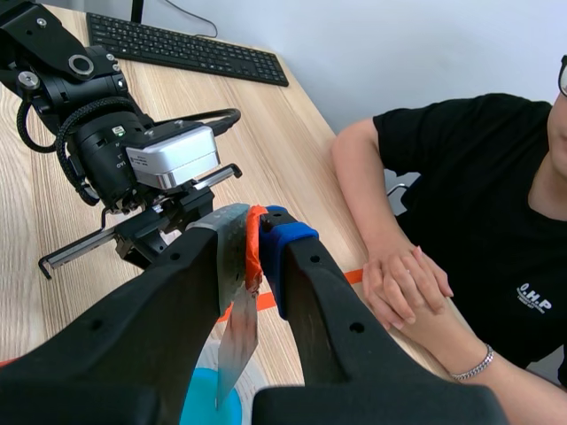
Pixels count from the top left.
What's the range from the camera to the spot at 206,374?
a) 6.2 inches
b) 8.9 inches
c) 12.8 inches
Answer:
c) 12.8 inches
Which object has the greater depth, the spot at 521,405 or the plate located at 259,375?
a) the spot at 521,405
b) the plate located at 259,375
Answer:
a) the spot at 521,405
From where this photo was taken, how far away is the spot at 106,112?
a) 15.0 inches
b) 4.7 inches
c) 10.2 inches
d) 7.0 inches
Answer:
c) 10.2 inches
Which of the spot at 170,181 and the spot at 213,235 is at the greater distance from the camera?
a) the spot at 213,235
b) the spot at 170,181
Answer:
b) the spot at 170,181
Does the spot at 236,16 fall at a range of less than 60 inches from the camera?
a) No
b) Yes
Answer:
b) Yes
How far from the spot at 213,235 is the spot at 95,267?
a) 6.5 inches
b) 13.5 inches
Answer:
b) 13.5 inches
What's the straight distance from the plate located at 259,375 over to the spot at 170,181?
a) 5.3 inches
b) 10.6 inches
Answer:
b) 10.6 inches
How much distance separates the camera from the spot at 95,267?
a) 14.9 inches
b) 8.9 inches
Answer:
a) 14.9 inches
